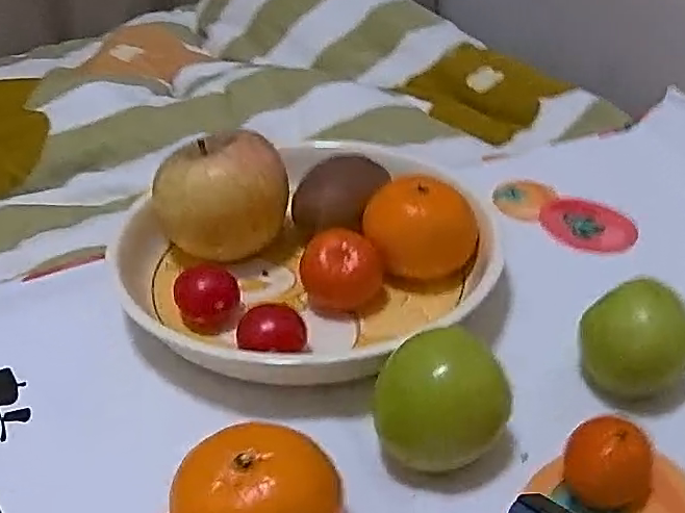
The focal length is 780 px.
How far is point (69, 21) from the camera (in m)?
1.333
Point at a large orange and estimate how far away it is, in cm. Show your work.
Pixel: (256, 490)
Edge pixels: (169, 503), (342, 511)
Apparent size = sqrt((342 - 169)^2 + (511 - 503)^2) = 173 px
Physical size ≈ 5.8 cm
Depth = focal length * physical size / apparent size = 780 * 5.8 / 173 = 26.2 cm
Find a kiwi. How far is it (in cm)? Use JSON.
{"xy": [337, 185], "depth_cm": 40.8}
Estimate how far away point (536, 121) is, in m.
0.855
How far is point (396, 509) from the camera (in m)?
0.291
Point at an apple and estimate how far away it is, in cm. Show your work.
Pixel: (441, 392)
Edge pixels: (377, 431), (502, 369)
Apparent size = sqrt((502 - 377)^2 + (431 - 369)^2) = 140 px
Physical size ≈ 5.3 cm
Depth = focal length * physical size / apparent size = 780 * 5.3 / 140 = 29.5 cm
